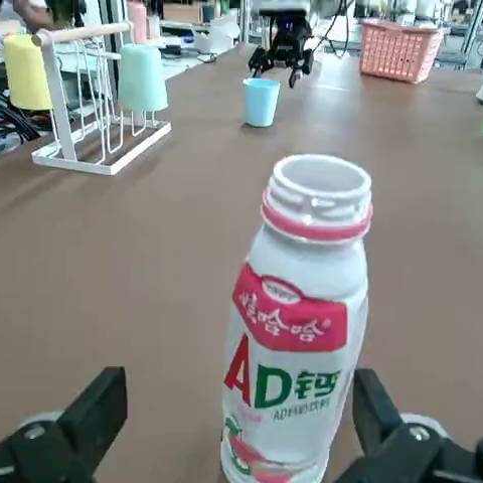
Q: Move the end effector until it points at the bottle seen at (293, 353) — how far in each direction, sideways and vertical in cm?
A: right by 2.0 cm and up by 0.9 cm
